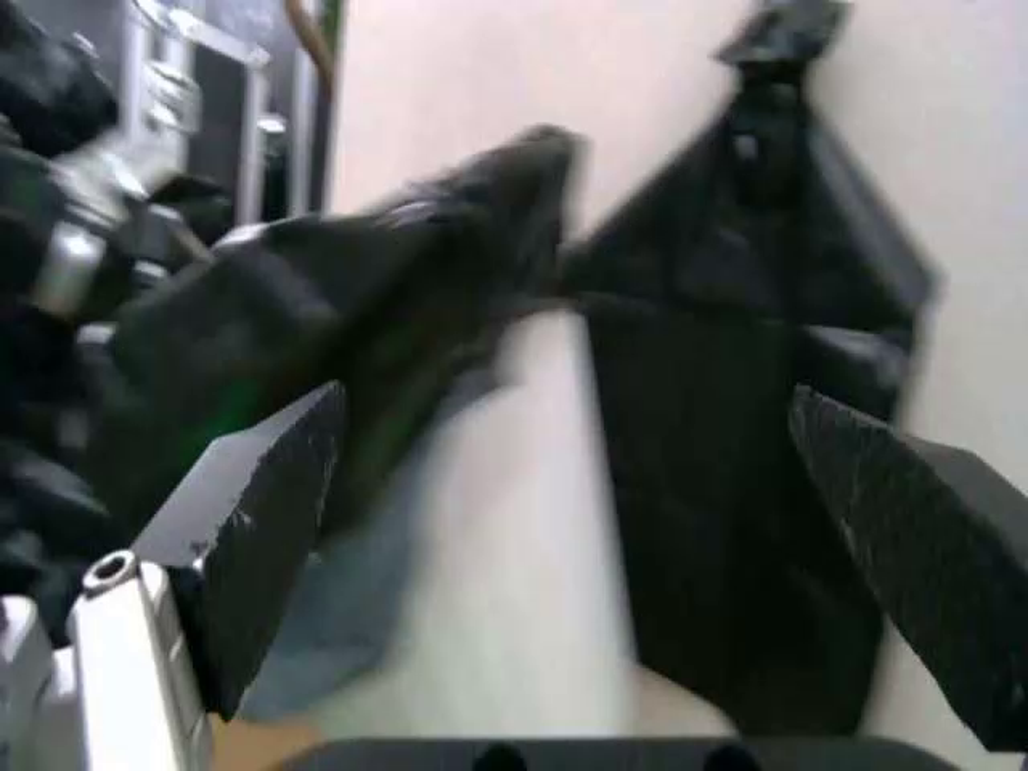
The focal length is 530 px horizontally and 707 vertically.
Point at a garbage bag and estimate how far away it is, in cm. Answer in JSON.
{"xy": [755, 273], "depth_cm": 36.3}
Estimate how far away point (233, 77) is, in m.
1.052
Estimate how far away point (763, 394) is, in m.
0.364
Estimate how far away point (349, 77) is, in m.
0.747
